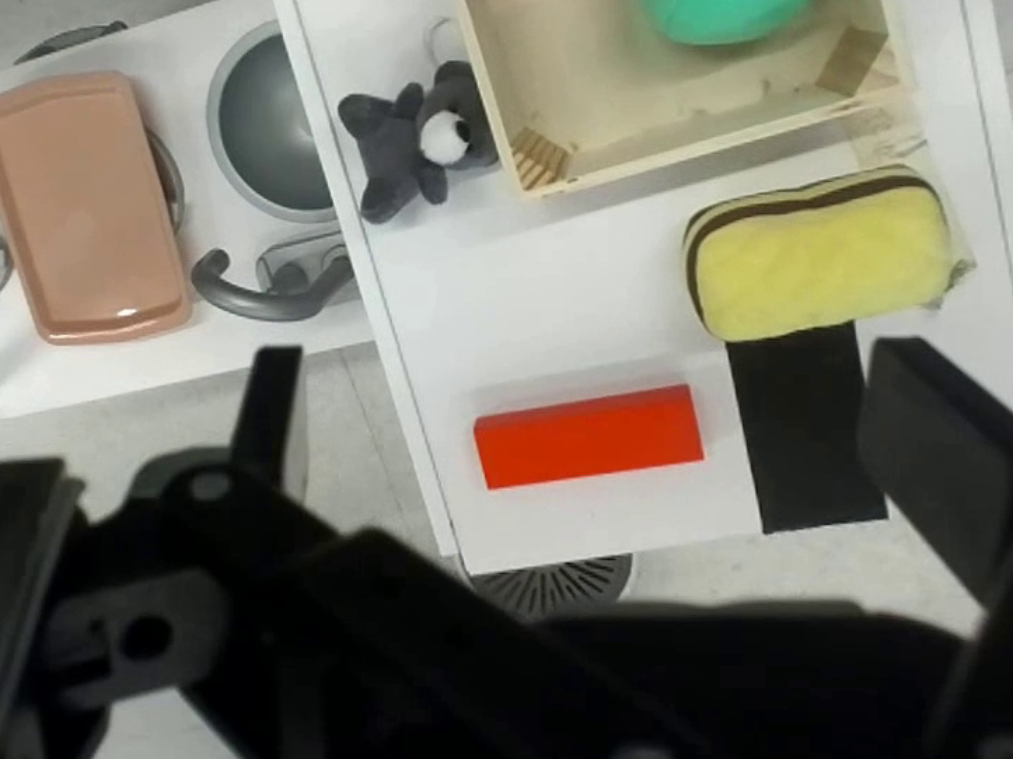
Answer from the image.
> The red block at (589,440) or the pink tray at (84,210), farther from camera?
pink tray
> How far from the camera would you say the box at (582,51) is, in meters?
0.401
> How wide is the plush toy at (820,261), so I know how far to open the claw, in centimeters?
5.0
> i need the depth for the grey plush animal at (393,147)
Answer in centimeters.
40.2
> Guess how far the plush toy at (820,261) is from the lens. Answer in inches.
14.0
